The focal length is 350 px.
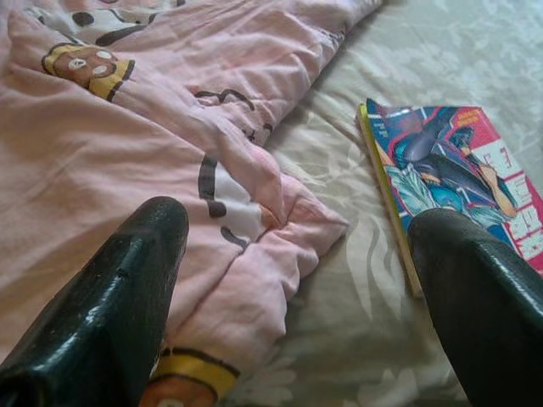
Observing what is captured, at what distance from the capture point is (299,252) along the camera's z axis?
24.5 centimetres

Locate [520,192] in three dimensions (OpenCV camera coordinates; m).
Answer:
(0.233, -0.012, 0.322)

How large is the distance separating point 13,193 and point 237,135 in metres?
0.153

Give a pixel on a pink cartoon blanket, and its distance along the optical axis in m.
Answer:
[169,169], 0.219 m

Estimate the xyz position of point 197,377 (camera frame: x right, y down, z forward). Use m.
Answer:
(-0.042, 0.094, 0.186)

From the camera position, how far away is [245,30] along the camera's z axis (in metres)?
0.372

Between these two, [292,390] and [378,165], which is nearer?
[292,390]

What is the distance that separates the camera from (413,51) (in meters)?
0.467

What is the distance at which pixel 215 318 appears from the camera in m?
0.187

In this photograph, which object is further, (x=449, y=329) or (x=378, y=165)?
(x=378, y=165)

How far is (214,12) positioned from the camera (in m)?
0.385

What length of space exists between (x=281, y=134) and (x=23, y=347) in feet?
1.038

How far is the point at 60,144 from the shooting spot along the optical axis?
0.737ft

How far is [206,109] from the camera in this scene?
10.05 inches

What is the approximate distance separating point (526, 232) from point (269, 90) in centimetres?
26.2

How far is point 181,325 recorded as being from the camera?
18.4 centimetres

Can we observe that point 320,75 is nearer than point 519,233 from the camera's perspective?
No

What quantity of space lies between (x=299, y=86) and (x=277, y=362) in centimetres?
25.6
